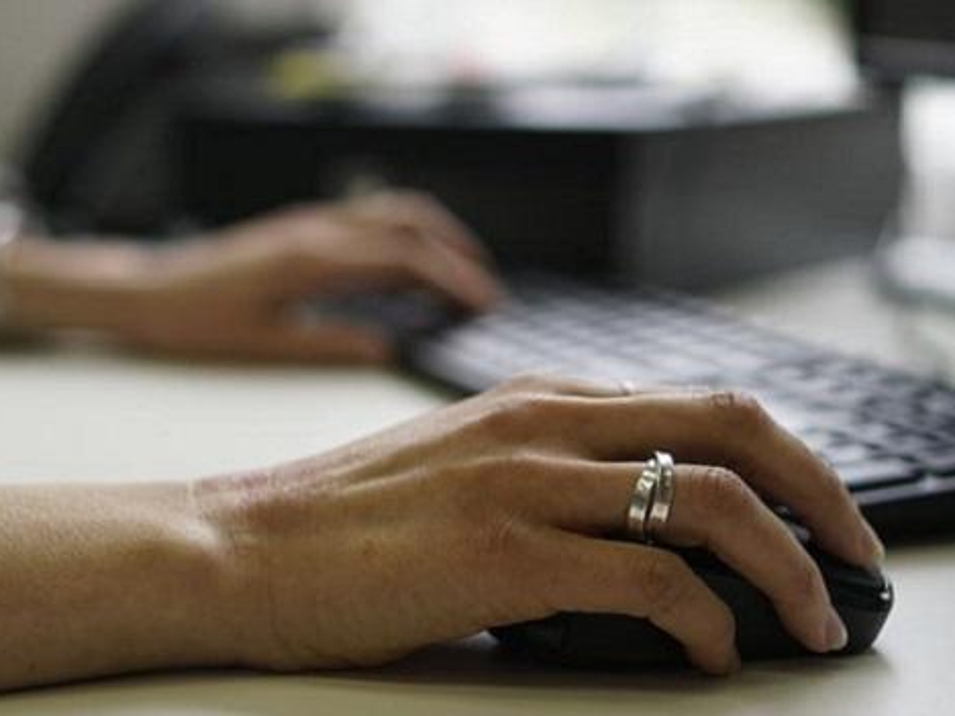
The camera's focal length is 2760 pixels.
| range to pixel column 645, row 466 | 27.6 inches |
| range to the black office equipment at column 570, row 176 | 45.1 inches |
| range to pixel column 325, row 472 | 29.2 inches |
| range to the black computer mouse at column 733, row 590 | 27.4 inches |
